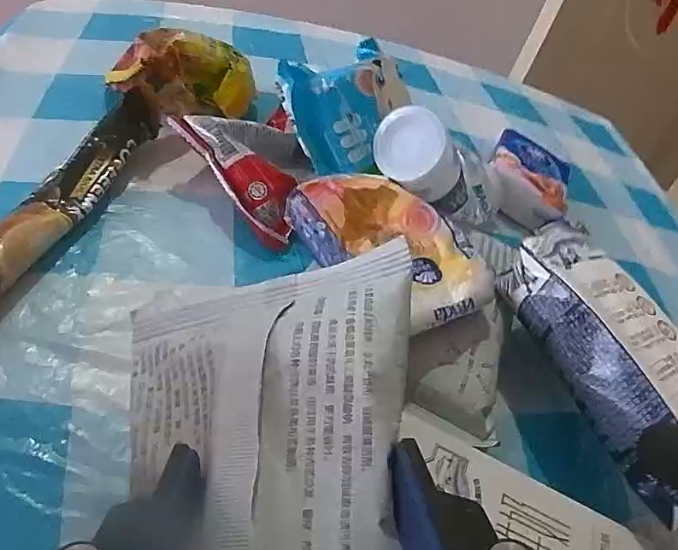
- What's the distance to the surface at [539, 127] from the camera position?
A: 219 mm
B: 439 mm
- B: 439 mm
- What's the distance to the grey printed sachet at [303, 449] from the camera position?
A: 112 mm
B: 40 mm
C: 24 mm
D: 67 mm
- A: 112 mm
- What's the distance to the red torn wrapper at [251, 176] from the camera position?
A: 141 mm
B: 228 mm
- B: 228 mm
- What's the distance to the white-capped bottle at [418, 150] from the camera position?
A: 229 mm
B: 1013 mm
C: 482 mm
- A: 229 mm
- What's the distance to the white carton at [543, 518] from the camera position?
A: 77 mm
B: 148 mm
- B: 148 mm
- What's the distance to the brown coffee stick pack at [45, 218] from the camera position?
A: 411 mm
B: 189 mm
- B: 189 mm
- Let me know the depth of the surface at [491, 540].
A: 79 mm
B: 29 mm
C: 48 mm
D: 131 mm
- A: 79 mm
